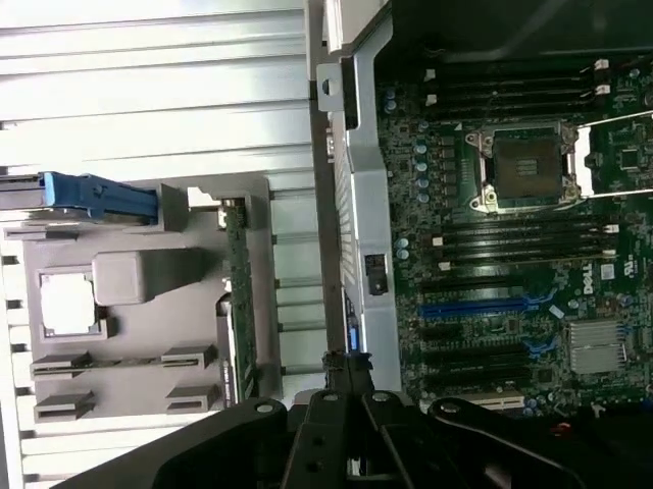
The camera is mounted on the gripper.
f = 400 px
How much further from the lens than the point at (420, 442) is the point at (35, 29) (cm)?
~26.9 centimetres
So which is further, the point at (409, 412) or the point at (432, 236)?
the point at (432, 236)
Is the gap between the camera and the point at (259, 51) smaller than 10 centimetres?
no
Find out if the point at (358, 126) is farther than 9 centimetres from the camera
yes
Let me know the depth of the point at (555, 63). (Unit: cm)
~33.5 centimetres
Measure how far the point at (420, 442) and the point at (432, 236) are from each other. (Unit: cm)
~26.0 centimetres
